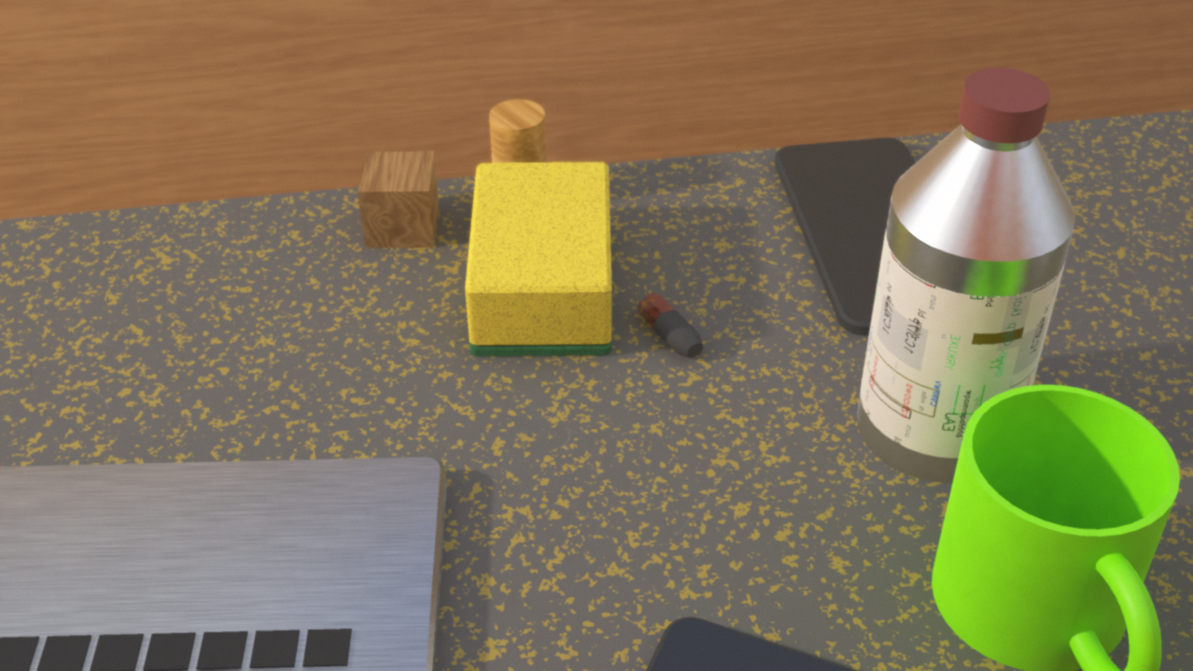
depth to the bottle at <965, 277> (cm)	54
depth to the block at <399, 199> (cm)	71
depth to the sponge at <540, 260> (cm)	66
depth to the mug at <1043, 568> (cm)	50
depth to point <316, 664> (cm)	53
depth to point <913, 237> (cm)	54
distance the mug at <1043, 568> to the block at <399, 199> (cm)	36
viewer distance to point <345, 185> (cm)	118
